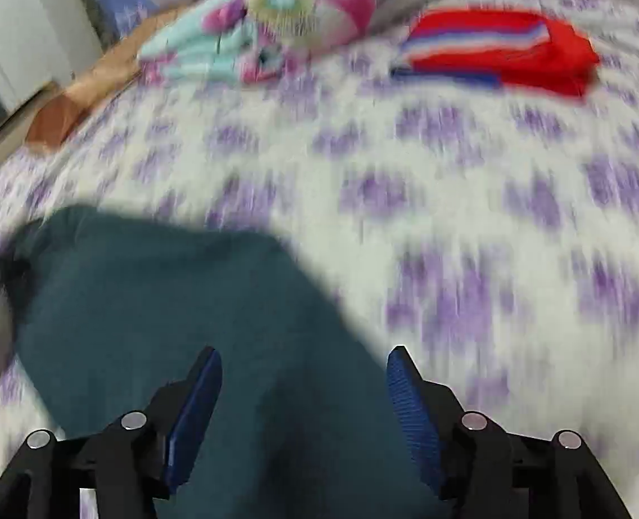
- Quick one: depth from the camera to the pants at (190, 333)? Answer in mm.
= 160
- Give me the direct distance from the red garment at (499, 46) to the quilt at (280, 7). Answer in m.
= 0.224
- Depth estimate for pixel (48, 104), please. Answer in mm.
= 482
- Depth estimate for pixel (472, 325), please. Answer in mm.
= 132
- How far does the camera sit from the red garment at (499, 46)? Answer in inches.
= 10.2
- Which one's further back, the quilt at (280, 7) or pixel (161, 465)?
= quilt at (280, 7)
